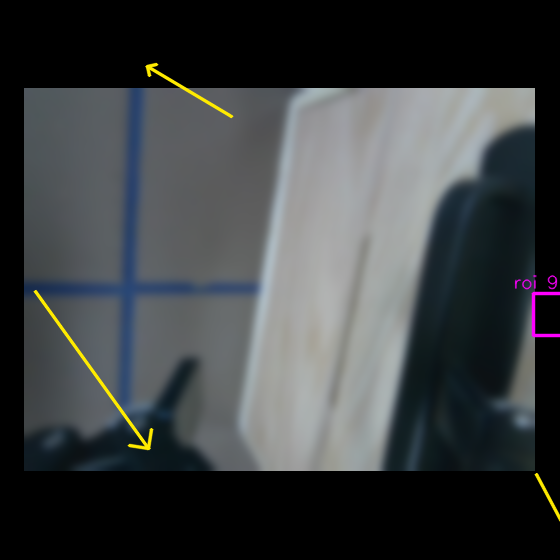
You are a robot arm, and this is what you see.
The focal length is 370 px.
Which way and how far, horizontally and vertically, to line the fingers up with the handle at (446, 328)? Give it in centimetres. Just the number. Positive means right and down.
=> 5, -3
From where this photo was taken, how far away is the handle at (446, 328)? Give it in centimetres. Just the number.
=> 13
